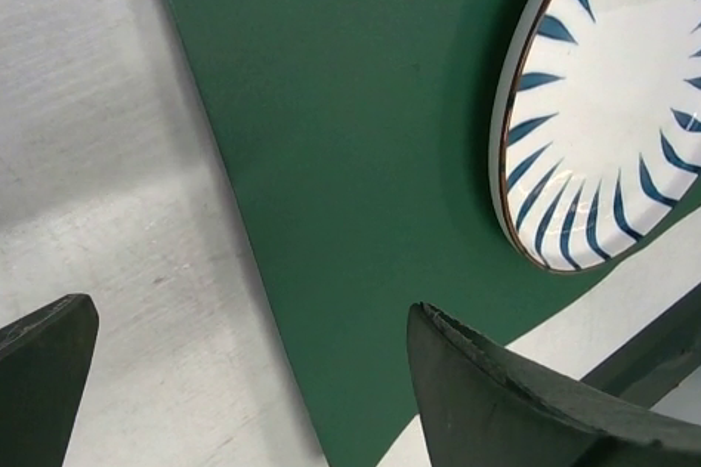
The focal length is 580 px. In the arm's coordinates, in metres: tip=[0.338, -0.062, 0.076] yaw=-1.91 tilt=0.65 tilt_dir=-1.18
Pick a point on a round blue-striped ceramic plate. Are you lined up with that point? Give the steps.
Round blue-striped ceramic plate: at (621, 86)
Where the gripper would land if it went straight down: (166, 224)
Offset right in the picture ≈ 0.239 m
Offset up in the picture ≈ 0.025 m
Picture right, in the arm's axes = (cos(yaw), sin(yaw)) = (cos(-1.91), sin(-1.91)) = (-0.333, -0.943)
Picture up, in the arm's axes = (-sin(yaw), cos(yaw)) = (0.943, -0.333)
Move = offset right * picture right + offset up * picture up = 0.239 * (-0.333, -0.943) + 0.025 * (0.943, -0.333) = (-0.056, -0.234) m
Goal = tip + move = (0.338, -0.062) + (-0.056, -0.234) = (0.282, -0.296) m
Distance to move = sqrt((-0.056)^2 + (-0.234)^2) = 0.241 m
Lined up (within 0.02 m)? 0.241 >= 0.02, so no
